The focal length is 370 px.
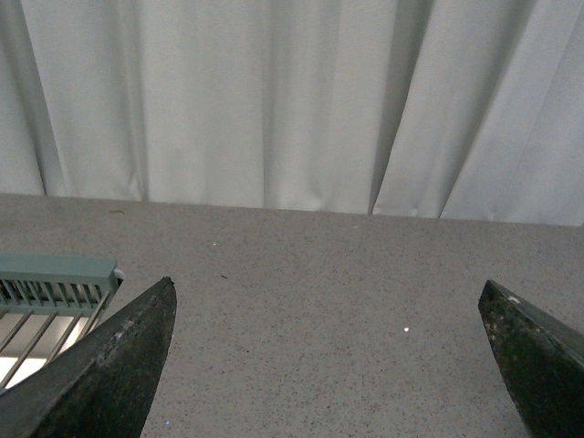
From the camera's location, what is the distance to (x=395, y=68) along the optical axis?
1.700 ft

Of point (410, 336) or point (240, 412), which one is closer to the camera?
point (240, 412)

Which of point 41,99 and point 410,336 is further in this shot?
point 41,99

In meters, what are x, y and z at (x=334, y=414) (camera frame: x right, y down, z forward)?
(0.042, 0.185, 0.352)

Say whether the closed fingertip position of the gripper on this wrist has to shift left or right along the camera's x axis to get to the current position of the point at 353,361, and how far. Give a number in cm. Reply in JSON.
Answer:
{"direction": "right", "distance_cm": 5.8}

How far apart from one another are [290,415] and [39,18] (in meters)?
0.578

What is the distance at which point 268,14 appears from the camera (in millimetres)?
479

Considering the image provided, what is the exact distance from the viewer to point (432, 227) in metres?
0.638

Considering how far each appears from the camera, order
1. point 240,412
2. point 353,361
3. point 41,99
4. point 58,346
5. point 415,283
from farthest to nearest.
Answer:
1. point 41,99
2. point 415,283
3. point 58,346
4. point 353,361
5. point 240,412

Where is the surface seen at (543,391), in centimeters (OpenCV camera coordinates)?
(5.4, 3.6, 7.7)

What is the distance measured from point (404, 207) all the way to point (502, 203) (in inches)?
6.80

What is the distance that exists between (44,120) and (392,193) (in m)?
0.584

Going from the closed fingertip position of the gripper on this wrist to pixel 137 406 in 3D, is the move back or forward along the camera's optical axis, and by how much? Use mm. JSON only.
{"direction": "back", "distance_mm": 22}

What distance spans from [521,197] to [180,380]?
0.617 metres

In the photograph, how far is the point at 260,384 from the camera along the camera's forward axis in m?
0.372

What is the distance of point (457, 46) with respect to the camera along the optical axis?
0.493 meters

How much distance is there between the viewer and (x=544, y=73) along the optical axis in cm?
50.4

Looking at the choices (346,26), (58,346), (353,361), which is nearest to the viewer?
(353,361)

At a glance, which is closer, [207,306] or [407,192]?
[207,306]

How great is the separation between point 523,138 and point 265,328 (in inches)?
18.96

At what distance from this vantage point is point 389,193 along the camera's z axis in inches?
24.60

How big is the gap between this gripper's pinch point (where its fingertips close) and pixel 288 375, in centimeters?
31.4

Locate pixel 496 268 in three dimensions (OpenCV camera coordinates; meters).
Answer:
(0.315, 0.068, 0.555)

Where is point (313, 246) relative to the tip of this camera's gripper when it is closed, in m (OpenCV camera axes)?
(0.024, 0.016, 0.465)

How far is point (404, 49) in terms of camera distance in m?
0.506

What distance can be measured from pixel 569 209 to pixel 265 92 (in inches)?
22.53

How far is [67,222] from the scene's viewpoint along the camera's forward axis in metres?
0.581
